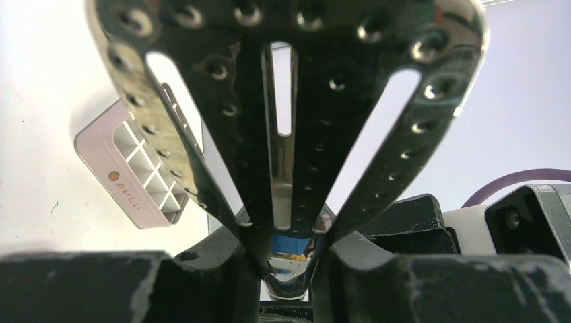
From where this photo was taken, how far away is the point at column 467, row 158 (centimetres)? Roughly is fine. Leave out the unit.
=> 70
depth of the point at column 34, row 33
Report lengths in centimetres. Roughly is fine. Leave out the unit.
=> 34
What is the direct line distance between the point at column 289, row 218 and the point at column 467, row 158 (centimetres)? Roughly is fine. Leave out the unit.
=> 75
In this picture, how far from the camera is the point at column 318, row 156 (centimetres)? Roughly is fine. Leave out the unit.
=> 7
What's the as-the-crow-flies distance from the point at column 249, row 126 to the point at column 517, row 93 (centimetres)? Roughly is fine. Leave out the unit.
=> 88
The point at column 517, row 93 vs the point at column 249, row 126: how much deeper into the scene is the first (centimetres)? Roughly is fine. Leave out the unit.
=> 65
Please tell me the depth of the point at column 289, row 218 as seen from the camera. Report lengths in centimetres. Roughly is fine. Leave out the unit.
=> 8
